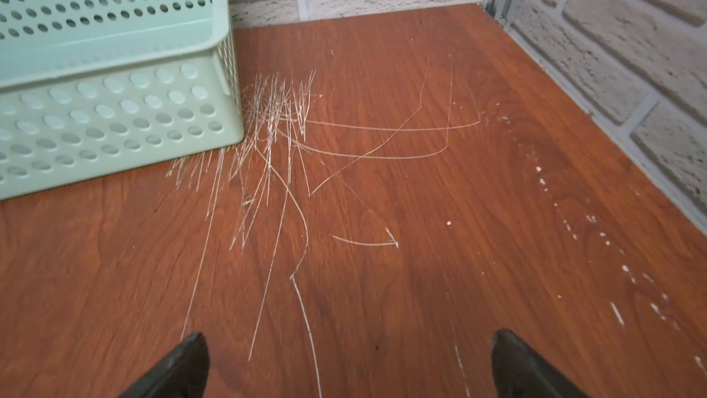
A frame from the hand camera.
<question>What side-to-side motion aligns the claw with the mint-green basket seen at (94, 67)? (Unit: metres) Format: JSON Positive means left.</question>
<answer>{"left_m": 0.154}</answer>
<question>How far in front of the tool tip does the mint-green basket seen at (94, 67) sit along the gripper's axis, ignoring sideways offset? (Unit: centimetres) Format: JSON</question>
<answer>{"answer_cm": 11.7}</answer>
